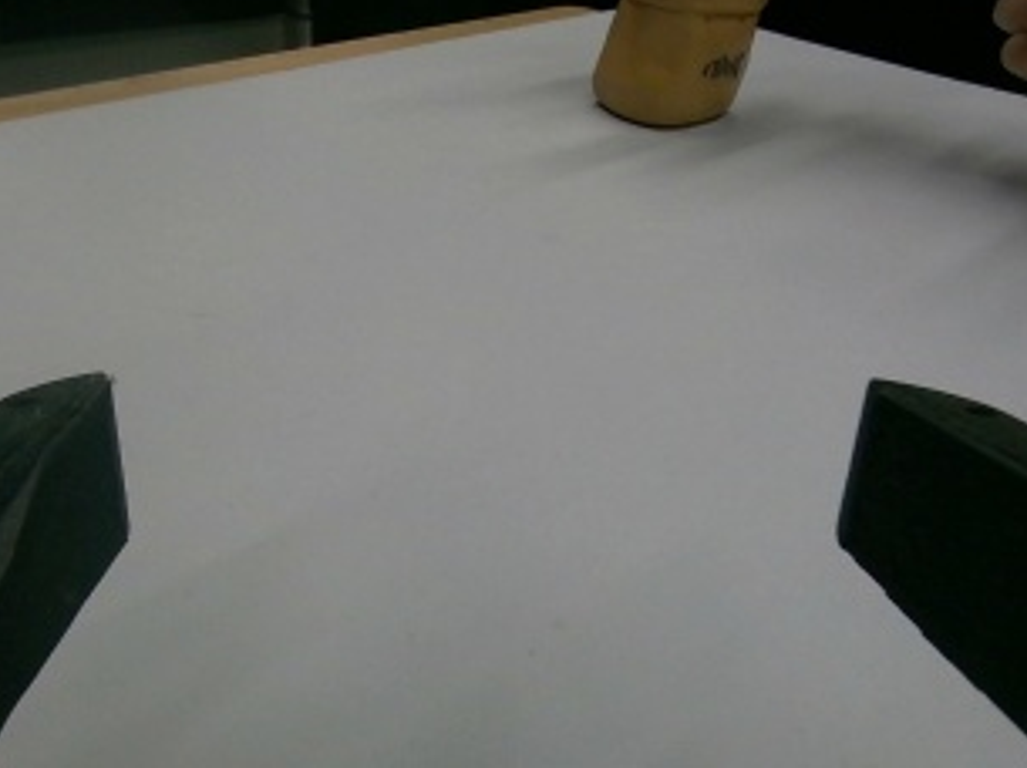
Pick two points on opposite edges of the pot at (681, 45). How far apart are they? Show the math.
Physical size ≈ 7.7 cm
Edges: (615, 14), (750, 57)
Size in pixels = √((750 - 615)² + (57 - 14)²) = 142 px
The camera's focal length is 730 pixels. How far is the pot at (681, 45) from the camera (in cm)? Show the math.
Depth = focal length · physical size / size in pixels = 730 · 7.7 / 142 = 39.6 cm
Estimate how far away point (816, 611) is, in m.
0.168
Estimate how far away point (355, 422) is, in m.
0.209
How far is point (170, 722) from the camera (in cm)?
13.9
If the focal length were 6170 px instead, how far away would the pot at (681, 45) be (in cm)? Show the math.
Depth = focal length · physical size / size in pixels = 6170 · 7.7 / 142 = 334.6 cm
